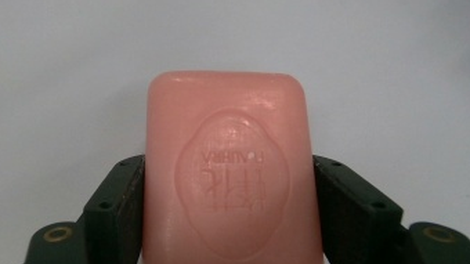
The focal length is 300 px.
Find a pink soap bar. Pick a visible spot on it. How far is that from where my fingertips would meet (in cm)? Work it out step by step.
Where the fingertips would meet: at (220, 180), depth ~ 11.4 cm
Pink soap bar: at (232, 253), depth ~ 8.0 cm
Forward = object depth - fingertip depth = 8.0 - 11.4 = -3.4 cm
Right of the fingertips ~ 0.1 cm
Down from the fingertips ~ 1.7 cm
Distance = sqrt(forward**2 + right**2 + down**2) = sqrt((-3.4)**2 + 0.1**2 + 1.7**2) = 3.8 cm
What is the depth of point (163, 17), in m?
0.15
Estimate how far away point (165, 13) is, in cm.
15.0
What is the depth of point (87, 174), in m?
0.12
